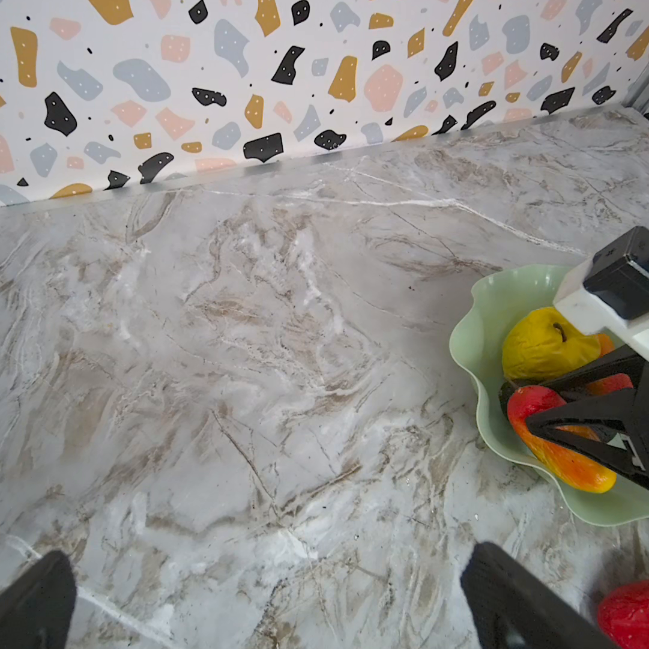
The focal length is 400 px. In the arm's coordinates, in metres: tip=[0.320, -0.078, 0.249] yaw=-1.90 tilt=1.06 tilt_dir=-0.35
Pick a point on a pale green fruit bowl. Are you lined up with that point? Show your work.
Pale green fruit bowl: pixel (510, 292)
Going straight down, the gripper lands at: (252, 611)
Offset right in the image ≈ 0.242 m
Offset up in the image ≈ 0.238 m
Image right, in the arm's axes = (cos(yaw), sin(yaw)) = (cos(-1.90), sin(-1.90)) = (-0.323, -0.946)
Image up, in the arm's axes = (-sin(yaw), cos(yaw)) = (0.946, -0.323)
Move = offset right × image right + offset up × image up = 0.242 × (-0.323, -0.946) + 0.238 × (0.946, -0.323) = (0.147, -0.306) m
Goal = tip + move = (0.320, -0.078) + (0.147, -0.306) = (0.467, -0.384) m
Distance to move = √(0.147² + (-0.306)²) = 0.339 m
Lined up (within 0.02 m)? 0.339 ≥ 0.02, so no
